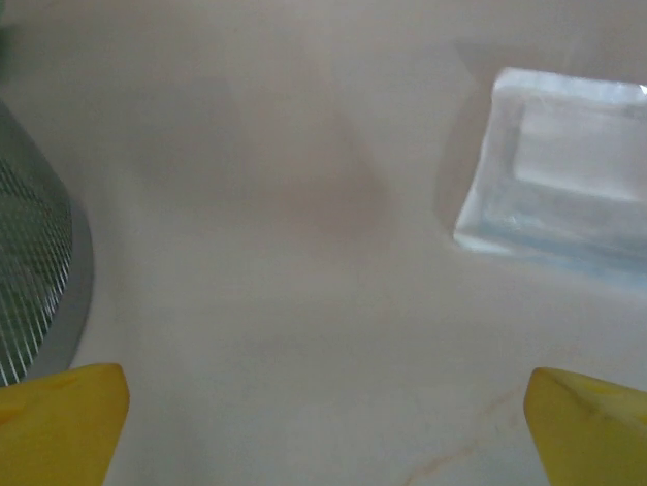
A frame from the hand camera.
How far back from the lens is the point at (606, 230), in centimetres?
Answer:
15.7
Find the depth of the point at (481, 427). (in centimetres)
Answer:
12.4
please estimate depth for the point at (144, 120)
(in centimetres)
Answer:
22.8
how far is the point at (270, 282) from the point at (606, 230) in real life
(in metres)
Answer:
0.133
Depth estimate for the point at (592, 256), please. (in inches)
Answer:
6.0
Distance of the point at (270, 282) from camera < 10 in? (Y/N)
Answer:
Y.
